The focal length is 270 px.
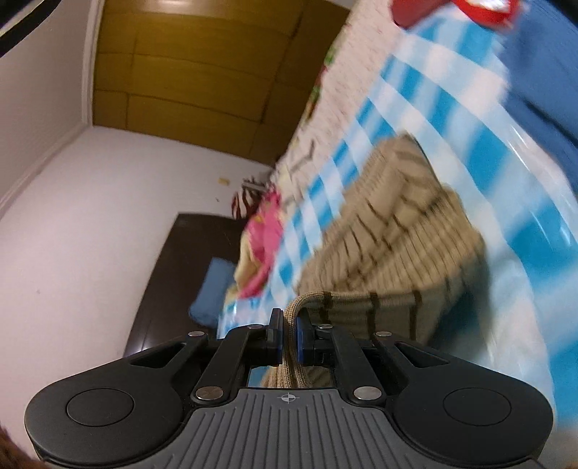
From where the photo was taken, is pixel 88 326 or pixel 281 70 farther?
pixel 281 70

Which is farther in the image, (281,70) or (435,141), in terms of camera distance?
(281,70)

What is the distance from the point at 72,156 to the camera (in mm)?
1779

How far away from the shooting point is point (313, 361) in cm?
9.2

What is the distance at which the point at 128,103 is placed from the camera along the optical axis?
1.944 metres

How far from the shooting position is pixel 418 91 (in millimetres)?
308

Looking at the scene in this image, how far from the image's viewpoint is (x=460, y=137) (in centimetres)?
23.0

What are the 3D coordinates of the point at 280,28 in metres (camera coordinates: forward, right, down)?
(1.521, -0.064, -1.659)

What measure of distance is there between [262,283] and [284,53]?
5.763 ft

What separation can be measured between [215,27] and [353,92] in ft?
5.674

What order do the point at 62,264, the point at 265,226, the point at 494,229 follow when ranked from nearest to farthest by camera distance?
the point at 494,229 < the point at 265,226 < the point at 62,264

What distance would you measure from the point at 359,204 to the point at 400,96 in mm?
196

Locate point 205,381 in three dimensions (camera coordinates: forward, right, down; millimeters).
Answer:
(62, -22, 34)

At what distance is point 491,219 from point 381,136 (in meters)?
0.279

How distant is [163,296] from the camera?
131.6cm

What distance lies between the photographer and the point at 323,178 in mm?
608

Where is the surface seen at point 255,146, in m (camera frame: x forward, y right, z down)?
(2.333, -0.301, -0.951)

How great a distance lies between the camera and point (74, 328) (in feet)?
3.615

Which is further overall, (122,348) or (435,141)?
(122,348)

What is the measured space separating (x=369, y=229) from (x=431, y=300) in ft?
0.567

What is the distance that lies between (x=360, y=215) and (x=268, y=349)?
31.2cm

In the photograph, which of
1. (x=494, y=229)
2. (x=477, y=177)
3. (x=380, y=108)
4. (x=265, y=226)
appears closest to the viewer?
(x=494, y=229)

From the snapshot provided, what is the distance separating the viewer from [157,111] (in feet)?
6.682
